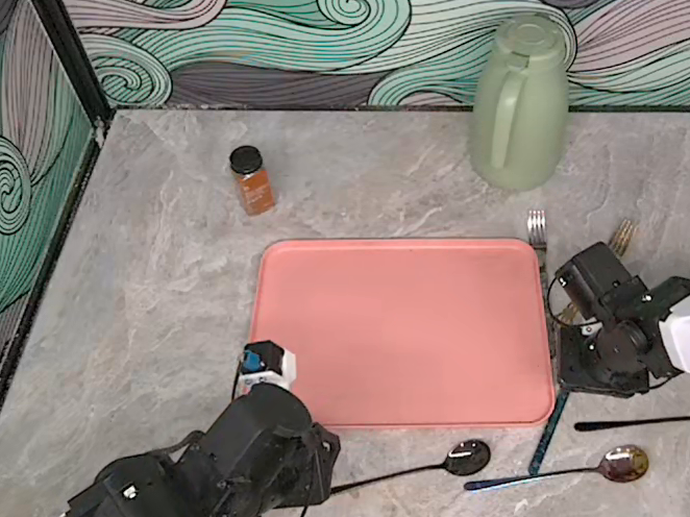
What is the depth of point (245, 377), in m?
0.698
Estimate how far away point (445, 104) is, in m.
1.276
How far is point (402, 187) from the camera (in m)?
1.139
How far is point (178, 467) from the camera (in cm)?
57.9
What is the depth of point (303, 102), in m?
1.252
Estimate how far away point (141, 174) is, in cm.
115.4
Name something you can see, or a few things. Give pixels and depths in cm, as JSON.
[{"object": "orange spice jar", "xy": [256, 192], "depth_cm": 106.3}, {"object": "green plastic pitcher", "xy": [521, 108], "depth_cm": 97.7}]
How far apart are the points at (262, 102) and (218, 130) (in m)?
0.090
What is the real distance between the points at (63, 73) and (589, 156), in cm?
82.8
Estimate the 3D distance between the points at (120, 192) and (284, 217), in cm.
25.5
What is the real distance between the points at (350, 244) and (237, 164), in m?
0.194
